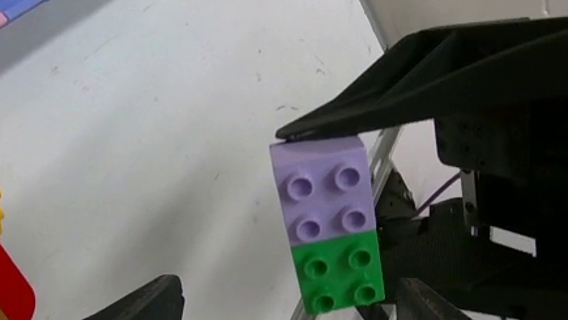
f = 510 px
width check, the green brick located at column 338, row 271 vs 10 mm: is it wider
Yes

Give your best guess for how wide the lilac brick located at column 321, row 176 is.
Around 31 mm, I'd say.

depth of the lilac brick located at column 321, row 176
It's roughly 171 mm from the lens.

